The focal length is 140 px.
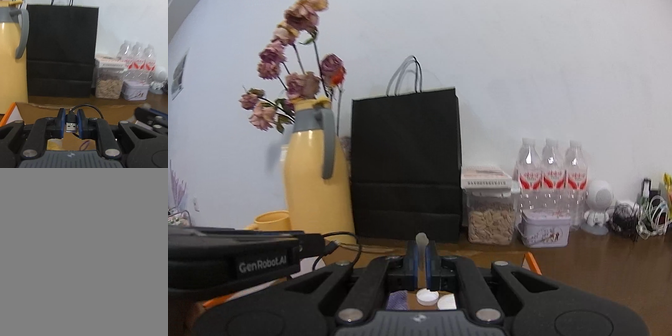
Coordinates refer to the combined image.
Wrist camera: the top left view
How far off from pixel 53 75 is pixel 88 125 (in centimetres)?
39.8

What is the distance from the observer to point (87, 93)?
20.28 inches

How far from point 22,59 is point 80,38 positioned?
0.672 ft

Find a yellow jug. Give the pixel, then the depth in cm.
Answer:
[5, 72], 31.5 cm

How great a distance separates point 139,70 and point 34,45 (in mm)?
444

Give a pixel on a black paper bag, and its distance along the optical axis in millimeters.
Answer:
(62, 49), 461 millimeters

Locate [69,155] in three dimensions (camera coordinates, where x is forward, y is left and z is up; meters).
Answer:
(0.059, 0.006, -0.033)

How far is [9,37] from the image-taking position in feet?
0.99

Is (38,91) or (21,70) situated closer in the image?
(21,70)

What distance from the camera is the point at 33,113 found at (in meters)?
0.30

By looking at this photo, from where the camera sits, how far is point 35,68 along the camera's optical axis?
1.531 feet

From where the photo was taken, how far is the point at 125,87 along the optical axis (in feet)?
1.79

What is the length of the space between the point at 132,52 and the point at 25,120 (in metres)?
0.51

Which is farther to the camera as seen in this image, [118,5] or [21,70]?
[118,5]

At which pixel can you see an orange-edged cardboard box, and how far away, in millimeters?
(7, 115), 235 millimeters

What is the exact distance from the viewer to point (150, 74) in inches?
23.96

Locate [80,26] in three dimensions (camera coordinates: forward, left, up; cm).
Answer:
(43.9, 1.1, 18.9)

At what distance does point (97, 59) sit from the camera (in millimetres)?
463

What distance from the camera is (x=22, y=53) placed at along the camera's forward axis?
0.32 m

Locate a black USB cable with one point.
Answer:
(72, 124)

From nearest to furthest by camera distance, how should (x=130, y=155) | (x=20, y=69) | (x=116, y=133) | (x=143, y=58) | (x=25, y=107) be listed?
(x=130, y=155) → (x=116, y=133) → (x=25, y=107) → (x=20, y=69) → (x=143, y=58)
